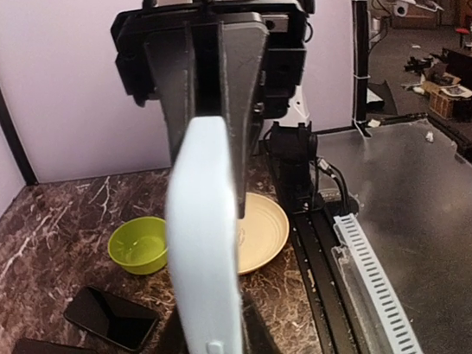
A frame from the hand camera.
Prompt: How far to the side of the end effector does the black phone at (x=110, y=317) lie?
Response: Roughly 14.8 centimeters left for the black phone at (x=110, y=317).

Prompt: How far must I push the gripper forward so the fingertips line up with the black phone at (x=110, y=317)?
Response: Close to 17.6 centimeters.

